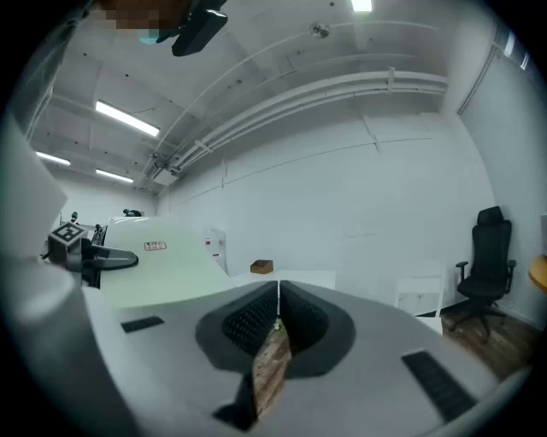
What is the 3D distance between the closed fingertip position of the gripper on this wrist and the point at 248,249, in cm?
183.2

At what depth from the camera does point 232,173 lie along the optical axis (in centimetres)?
227.4

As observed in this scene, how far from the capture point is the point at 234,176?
218.6 cm

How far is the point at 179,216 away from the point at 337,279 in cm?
378.7

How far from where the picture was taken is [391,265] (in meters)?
1.027

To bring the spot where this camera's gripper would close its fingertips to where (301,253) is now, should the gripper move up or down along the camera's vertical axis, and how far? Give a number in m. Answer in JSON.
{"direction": "down", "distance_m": 0.383}

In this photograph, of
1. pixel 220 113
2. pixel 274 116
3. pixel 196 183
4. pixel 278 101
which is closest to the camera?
pixel 278 101

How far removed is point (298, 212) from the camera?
1.572 meters

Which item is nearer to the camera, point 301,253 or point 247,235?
point 301,253

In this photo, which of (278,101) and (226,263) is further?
(226,263)

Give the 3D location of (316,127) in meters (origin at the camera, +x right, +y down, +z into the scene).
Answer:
(0.596, -1.324, 1.631)

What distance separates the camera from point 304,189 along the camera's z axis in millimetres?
1575

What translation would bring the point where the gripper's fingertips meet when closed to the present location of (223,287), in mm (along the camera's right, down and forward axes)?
(-89, 75, 102)

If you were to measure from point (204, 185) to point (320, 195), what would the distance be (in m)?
2.436

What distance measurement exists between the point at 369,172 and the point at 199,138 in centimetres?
358.7

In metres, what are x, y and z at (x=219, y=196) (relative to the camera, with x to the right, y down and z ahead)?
(-1.075, -0.390, 2.307)

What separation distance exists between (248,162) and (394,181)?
2.130 metres

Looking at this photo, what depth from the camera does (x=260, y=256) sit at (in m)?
1.734

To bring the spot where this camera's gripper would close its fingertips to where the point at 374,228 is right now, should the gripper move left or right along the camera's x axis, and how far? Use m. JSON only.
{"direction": "right", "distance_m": 1.041}

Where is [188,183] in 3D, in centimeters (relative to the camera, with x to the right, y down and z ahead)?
(-237.7, -93.1, 305.2)

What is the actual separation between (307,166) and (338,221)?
2.639ft

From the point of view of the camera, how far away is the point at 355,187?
129.9 cm

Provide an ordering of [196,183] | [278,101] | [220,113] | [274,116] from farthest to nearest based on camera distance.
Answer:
[196,183] > [220,113] > [274,116] > [278,101]

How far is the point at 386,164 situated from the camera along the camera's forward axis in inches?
45.27

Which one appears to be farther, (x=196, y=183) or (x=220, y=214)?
(x=196, y=183)

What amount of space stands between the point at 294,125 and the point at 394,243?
7.002 feet

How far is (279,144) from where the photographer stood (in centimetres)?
188.1
